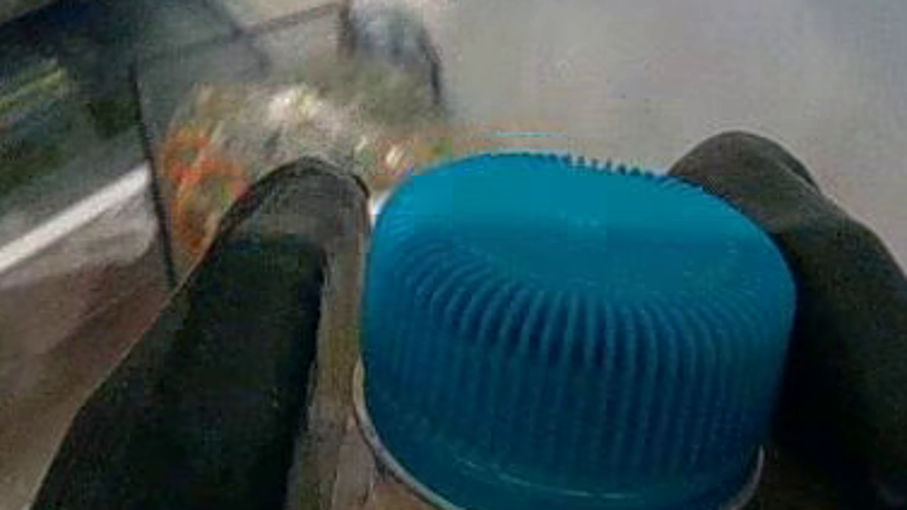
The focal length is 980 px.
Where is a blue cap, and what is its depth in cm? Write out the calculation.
Position in the image: (578, 323)
Edges: (363, 317), (775, 389)
Apparent size = sqrt((775 - 363)^2 + (389 - 317)^2) = 418 px
True size ≈ 2.9 cm
Distance from the camera = focal length * true size / apparent size = 980 * 2.9 / 418 = 6.8 cm
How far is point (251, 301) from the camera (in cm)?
6.7
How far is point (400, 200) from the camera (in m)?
0.08
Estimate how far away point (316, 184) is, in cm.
8.2
